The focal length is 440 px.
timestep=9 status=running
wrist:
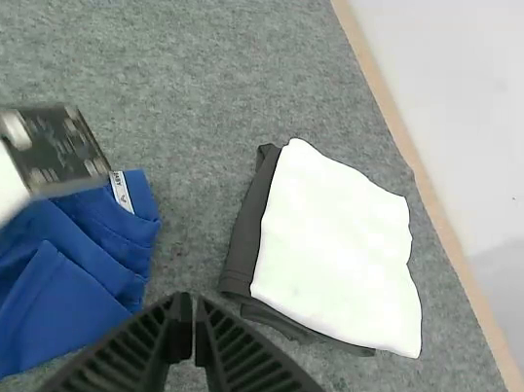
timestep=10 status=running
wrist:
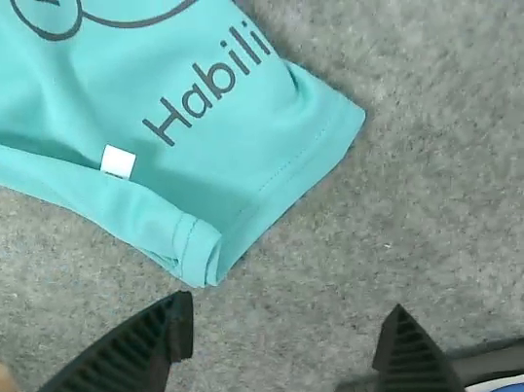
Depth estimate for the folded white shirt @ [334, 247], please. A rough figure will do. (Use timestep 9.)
38 centimeters
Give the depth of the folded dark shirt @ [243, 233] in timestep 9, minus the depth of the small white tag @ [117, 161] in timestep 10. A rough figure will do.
18 centimeters
